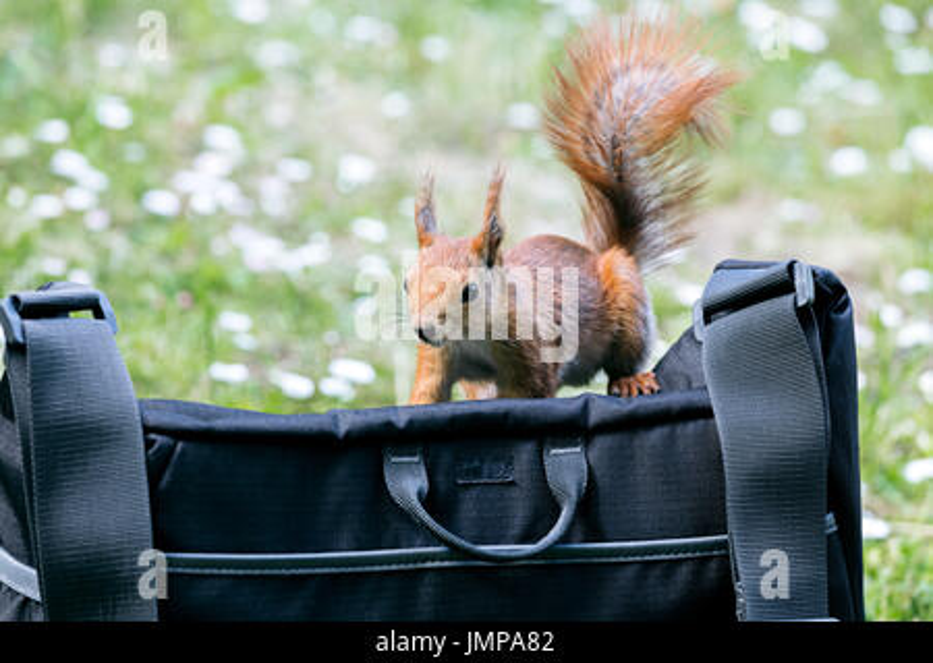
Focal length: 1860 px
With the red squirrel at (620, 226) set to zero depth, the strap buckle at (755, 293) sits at -18.3 centimeters.
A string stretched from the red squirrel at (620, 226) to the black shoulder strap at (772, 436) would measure 23.4 centimeters.
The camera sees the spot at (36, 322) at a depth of 77.3 centimeters.
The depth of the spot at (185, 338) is 115.3 centimeters.
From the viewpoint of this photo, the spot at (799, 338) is 78.5 centimeters away.
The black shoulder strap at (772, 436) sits 78.0 centimeters from the camera.
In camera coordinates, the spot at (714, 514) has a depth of 80.1 centimeters.
